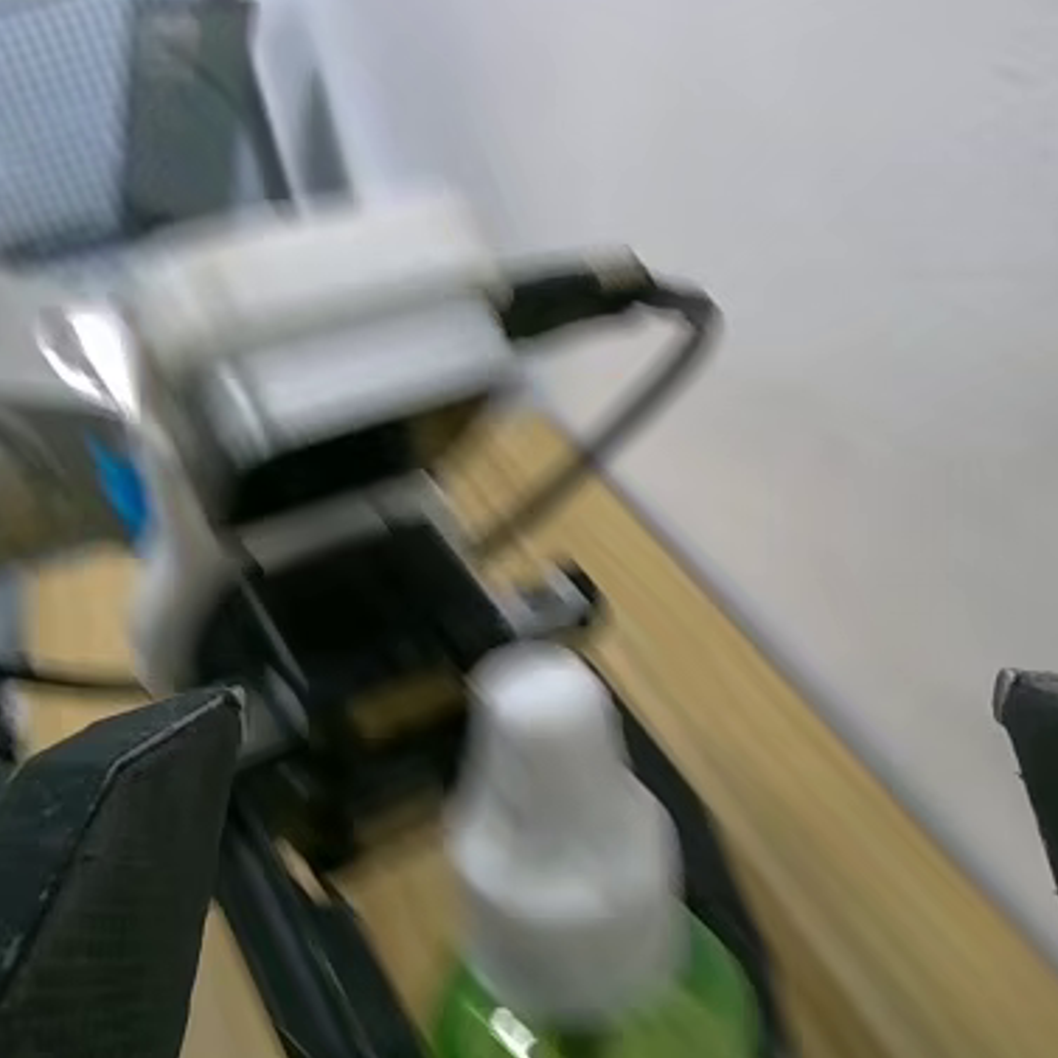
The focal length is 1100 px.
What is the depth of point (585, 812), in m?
0.116
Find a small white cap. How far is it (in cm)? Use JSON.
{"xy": [562, 843], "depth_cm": 11.7}
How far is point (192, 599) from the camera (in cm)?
17.4
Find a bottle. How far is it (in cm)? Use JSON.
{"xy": [593, 1039], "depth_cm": 13.0}
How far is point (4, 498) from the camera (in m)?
0.236
